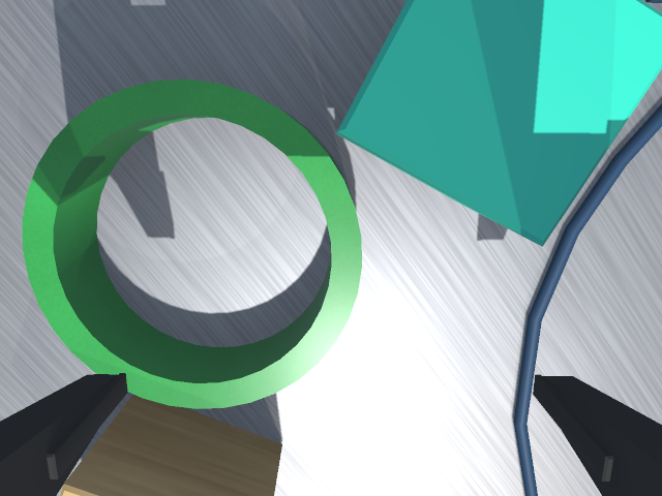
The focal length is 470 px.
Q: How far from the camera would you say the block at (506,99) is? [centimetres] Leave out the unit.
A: 8.1
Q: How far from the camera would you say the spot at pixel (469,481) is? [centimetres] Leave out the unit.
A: 17.1
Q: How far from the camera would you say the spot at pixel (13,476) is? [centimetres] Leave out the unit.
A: 7.2
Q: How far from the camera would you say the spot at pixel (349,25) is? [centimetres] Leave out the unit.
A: 13.6
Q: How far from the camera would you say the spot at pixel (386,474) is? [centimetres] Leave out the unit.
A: 17.1
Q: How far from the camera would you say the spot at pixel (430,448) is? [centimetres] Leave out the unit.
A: 16.8
